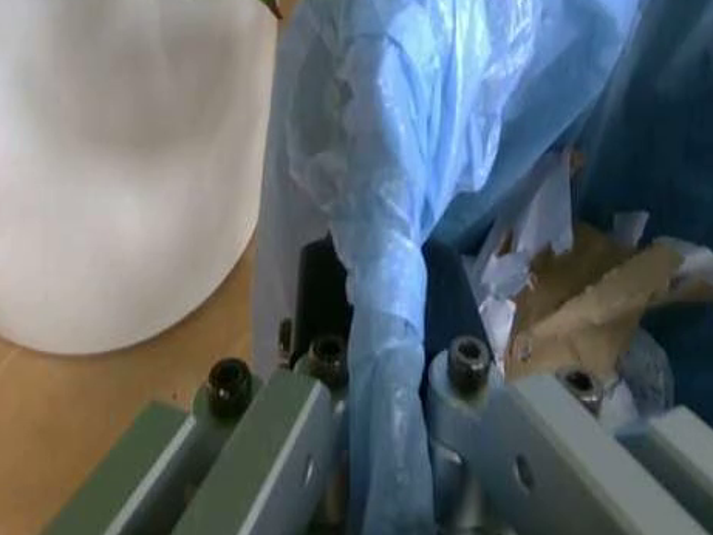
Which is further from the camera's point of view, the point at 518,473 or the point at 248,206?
the point at 248,206

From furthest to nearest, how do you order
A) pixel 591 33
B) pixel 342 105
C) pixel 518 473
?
pixel 591 33 → pixel 342 105 → pixel 518 473

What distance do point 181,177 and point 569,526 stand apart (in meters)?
0.316

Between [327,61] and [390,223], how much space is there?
36 mm

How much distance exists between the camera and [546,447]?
73 mm

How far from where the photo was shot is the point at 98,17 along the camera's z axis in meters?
0.222

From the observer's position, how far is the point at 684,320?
220 mm

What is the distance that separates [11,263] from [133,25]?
18.0 centimetres

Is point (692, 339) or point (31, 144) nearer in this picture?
point (692, 339)

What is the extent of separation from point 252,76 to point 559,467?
1.050 ft

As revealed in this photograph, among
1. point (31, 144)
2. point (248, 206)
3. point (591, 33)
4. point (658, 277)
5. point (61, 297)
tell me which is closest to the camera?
point (591, 33)

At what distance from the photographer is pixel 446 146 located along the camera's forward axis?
11.2 cm

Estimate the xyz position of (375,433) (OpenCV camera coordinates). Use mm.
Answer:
(3, 21, 88)

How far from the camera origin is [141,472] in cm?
7.3

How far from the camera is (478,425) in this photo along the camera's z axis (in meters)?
0.089

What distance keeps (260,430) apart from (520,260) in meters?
0.152

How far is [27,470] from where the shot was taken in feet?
1.344

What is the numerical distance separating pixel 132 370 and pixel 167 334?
0.128 ft

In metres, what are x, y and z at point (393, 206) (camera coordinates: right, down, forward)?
(0.007, -0.009, 0.097)

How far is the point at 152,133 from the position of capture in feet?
0.966

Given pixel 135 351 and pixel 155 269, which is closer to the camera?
pixel 155 269

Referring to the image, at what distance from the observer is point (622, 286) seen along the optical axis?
0.629ft

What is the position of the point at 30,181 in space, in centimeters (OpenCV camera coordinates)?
(-18.7, -3.7, 27.3)
